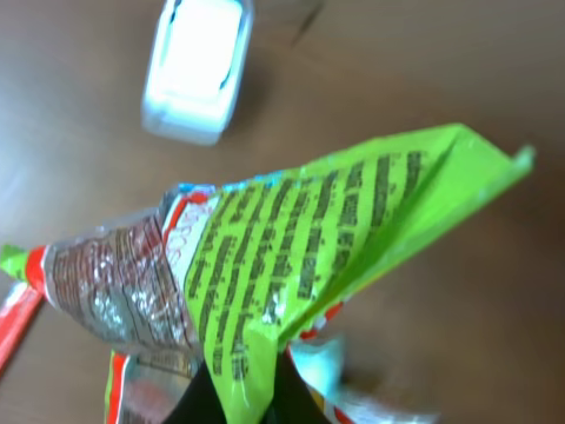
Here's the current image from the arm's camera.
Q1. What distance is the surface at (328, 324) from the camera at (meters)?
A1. Roughly 0.451 m.

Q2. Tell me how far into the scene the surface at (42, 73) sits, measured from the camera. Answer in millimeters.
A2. Roughly 417 mm.

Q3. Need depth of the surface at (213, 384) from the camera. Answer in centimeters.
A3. Roughly 6.5 cm.

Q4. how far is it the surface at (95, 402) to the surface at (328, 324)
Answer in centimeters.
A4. Roughly 26.3 cm.

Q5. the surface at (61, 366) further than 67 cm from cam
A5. No.

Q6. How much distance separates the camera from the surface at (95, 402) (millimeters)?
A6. Roughly 370 mm.

